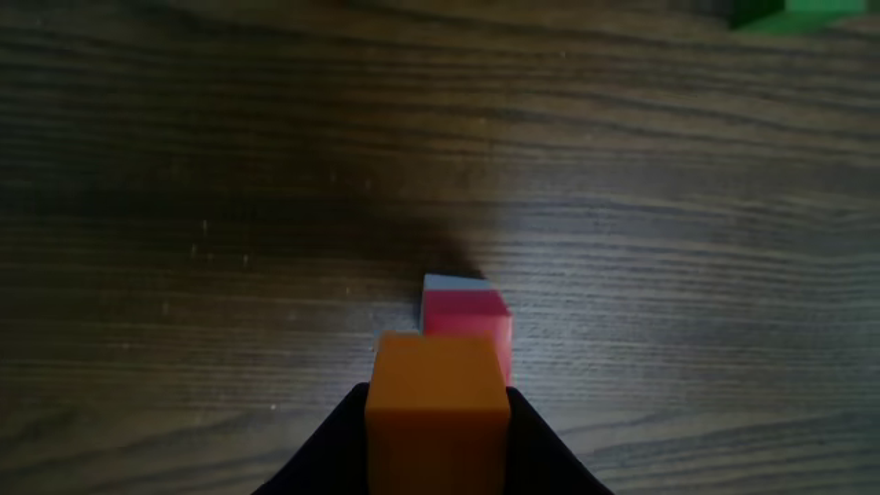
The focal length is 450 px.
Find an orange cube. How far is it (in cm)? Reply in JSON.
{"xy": [437, 407], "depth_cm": 7.7}
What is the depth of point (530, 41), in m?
0.16
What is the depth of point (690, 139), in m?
0.17
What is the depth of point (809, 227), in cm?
18.2
